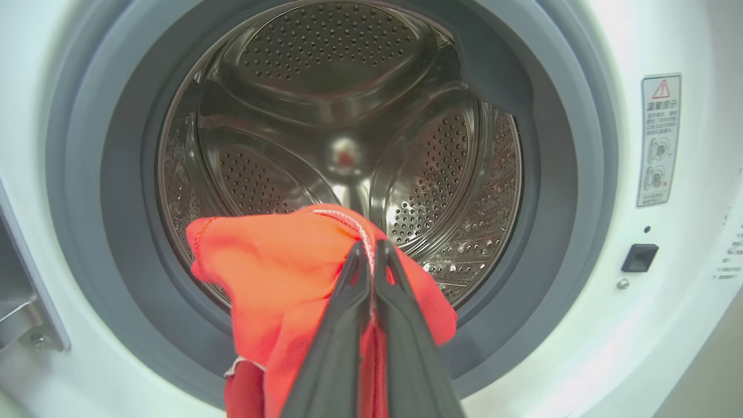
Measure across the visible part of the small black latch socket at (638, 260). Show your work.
Real size ~ 1.9 cm
Edges: (633, 272), (646, 244)
Size in pixels = sqrt((646 - 633)**2 + (272 - 244)**2) = 31 px
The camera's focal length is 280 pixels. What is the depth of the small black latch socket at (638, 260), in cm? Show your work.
Distance = focal length * real size / size in pixels = 280 * 1.9 / 31 = 17.2 cm
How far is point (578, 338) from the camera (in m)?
0.19
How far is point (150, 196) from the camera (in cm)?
18.0
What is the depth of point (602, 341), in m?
0.19
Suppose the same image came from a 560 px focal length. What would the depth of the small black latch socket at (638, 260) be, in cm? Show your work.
Distance = focal length * real size / size in pixels = 560 * 1.9 / 31 = 34.3 cm
